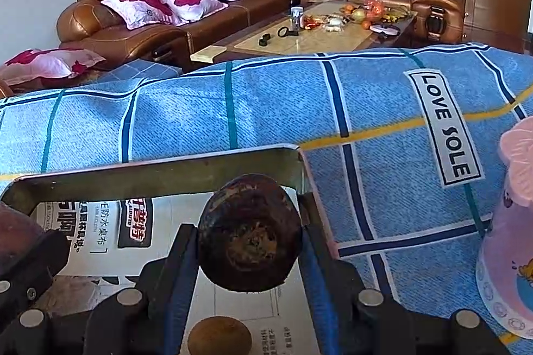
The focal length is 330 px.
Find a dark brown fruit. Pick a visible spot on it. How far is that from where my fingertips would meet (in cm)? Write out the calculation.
Where the fingertips would meet: pixel (248, 238), depth ≈ 12.9 cm
Dark brown fruit: pixel (249, 239), depth ≈ 11.0 cm
Ahead = object depth - fingertip depth = 11.0 - 12.9 = -1.9 cm
Right of the fingertips ≈ 0.0 cm
Down from the fingertips ≈ -0.5 cm
Distance = √(ahead² + right² + down²) = √((-1.9)² + 0.0² + (-0.5)²) = 2.0 cm
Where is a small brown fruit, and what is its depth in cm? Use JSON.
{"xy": [218, 342], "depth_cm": 12.5}
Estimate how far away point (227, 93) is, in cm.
24.7
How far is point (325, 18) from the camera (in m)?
1.68
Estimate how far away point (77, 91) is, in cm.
27.1
